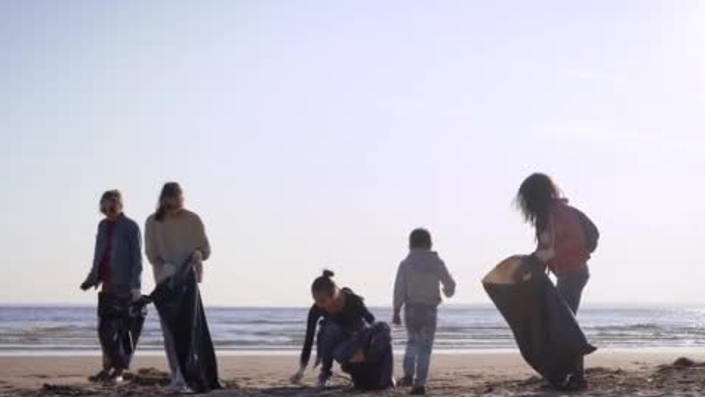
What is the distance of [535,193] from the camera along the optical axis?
29.0 feet

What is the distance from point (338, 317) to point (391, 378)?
716 millimetres

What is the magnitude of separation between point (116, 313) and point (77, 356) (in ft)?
26.3

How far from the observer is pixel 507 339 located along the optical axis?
26.0 m

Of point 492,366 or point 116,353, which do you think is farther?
point 492,366

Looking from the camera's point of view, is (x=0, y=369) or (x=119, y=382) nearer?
(x=119, y=382)

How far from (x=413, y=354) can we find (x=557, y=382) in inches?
55.6

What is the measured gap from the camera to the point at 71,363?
14.4 metres

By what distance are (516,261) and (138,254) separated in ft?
11.3

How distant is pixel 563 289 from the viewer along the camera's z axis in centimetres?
890

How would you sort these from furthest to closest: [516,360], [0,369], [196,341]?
[516,360] → [0,369] → [196,341]

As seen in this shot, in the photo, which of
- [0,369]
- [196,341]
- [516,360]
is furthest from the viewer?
[516,360]

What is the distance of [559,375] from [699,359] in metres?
10.3

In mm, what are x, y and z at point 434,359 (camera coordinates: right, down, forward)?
(1337, 2615, 16396)

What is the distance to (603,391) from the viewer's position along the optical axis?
27.4 ft

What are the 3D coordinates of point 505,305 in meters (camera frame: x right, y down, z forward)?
(1.37, 0.96, 9.02)

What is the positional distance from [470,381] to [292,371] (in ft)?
9.45

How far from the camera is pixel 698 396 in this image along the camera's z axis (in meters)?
7.92

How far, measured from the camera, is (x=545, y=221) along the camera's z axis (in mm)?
8803

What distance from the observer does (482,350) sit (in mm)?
20903

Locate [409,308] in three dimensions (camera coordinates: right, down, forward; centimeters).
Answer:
(52, 100, 911)

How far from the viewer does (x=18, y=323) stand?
3521 centimetres

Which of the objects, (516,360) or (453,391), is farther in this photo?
(516,360)
